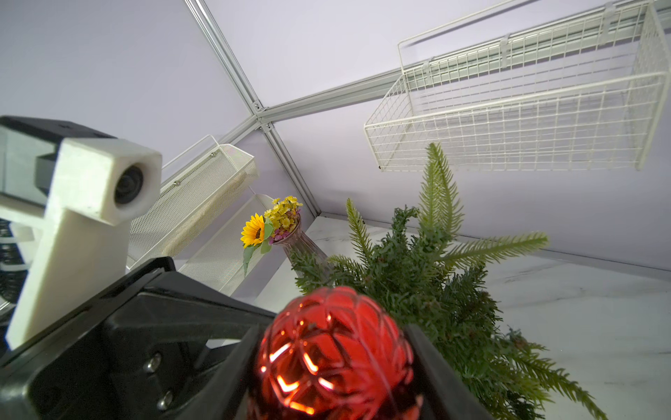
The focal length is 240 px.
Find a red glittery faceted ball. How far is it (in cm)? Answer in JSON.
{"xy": [334, 359], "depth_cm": 6.6}
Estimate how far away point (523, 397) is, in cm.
19.8
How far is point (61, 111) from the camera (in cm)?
44.4
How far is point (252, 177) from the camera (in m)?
0.600
